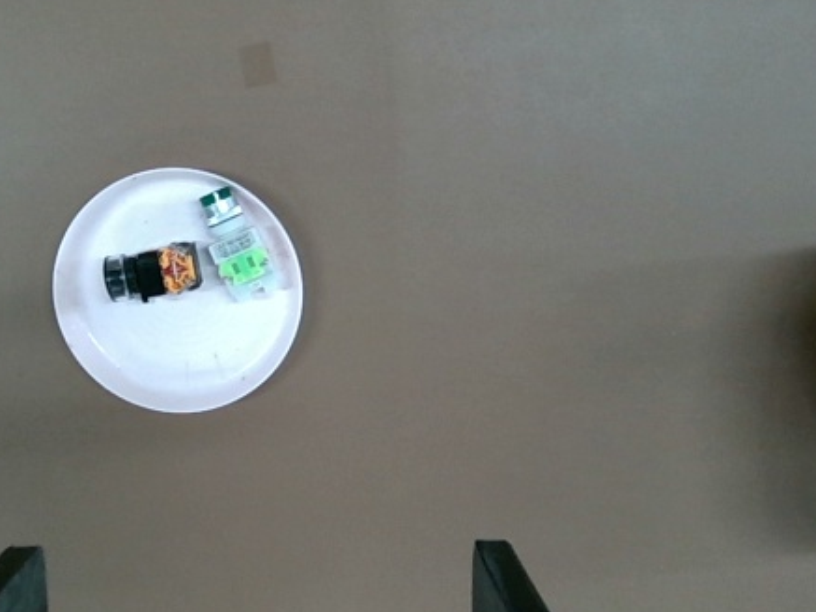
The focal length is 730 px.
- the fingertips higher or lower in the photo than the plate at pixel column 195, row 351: lower
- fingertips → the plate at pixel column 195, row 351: 0.404 m
